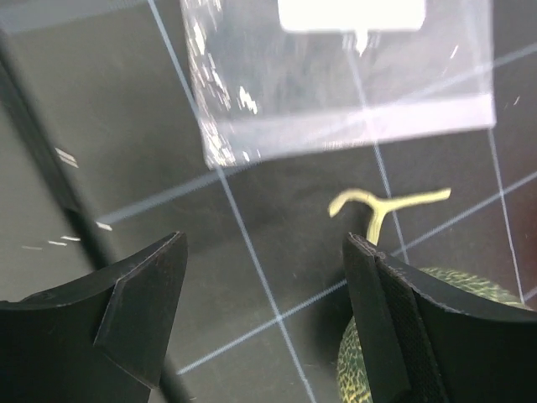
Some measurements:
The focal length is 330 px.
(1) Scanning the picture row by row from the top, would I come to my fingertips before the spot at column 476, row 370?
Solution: Yes.
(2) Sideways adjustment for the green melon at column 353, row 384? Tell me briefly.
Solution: Probably 4.9 centimeters to the right.
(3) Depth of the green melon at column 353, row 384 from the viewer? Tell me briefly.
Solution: 17.8 centimeters, roughly.
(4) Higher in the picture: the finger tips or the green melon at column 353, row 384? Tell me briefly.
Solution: The finger tips are higher in the picture.
